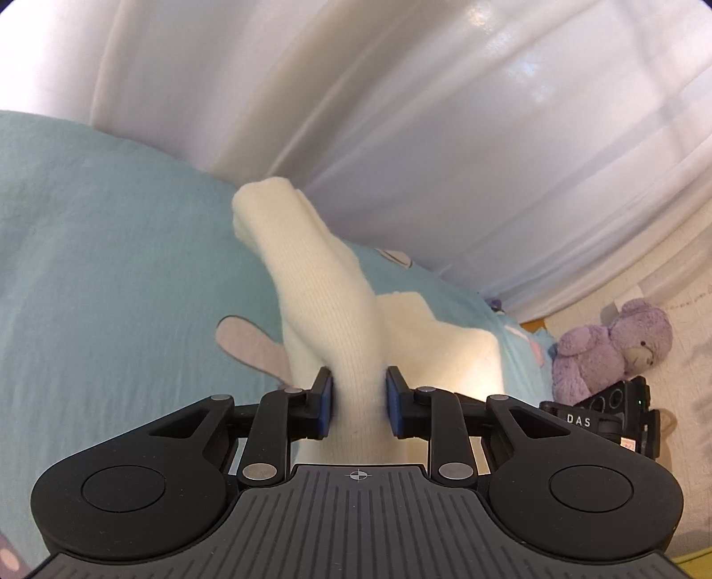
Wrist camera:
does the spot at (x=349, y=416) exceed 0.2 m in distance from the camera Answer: nope
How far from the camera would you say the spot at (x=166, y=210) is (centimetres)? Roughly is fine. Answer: about 27 cm
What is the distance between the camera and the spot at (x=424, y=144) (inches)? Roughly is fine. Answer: about 16 in
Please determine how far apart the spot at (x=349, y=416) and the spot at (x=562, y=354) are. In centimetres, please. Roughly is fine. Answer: about 67 cm
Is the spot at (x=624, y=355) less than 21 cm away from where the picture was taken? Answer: nope
